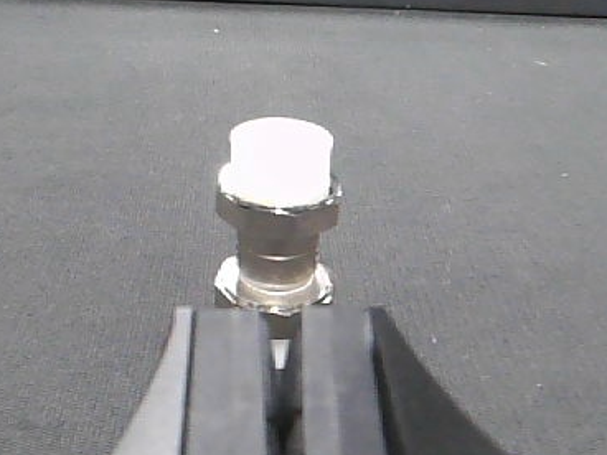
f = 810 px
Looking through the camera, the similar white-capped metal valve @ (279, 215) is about 305 mm away.
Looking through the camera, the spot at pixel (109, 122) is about 582 mm away.
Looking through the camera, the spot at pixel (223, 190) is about 310 mm away.
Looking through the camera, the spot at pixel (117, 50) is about 726 mm away.
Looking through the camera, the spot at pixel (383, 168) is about 542 mm away.
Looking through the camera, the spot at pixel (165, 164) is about 529 mm away.
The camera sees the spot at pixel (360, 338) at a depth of 103 mm.
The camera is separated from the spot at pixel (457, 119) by 628 mm.
